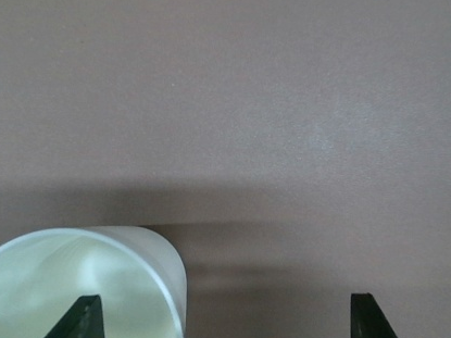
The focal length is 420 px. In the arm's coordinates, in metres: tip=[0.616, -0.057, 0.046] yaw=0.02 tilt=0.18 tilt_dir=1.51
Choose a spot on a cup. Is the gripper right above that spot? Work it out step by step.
Cup: pixel (13, 297)
Where the gripper would land: (229, 270)
Gap right in the image: about -0.078 m
Gap up in the image: about 0.004 m
Image right, in the arm's axes = (cos(yaw), sin(yaw)) = (cos(0.02), sin(0.02)) = (1.000, 0.020)
Image up, in the arm's axes = (-sin(yaw), cos(yaw)) = (-0.020, 1.000)
Move = gap right * image right + gap up * image up = -0.078 * (1.000, 0.020) + 0.004 * (-0.020, 1.000) = (-0.078, 0.002) m
Goal = tip + move = (0.616, -0.057) + (-0.078, 0.002) = (0.538, -0.055) m
Length of the move = sqrt((-0.078)^2 + 0.002^2) = 0.078 m
Lined up (within 0.02 m)? 0.078 >= 0.02, so no
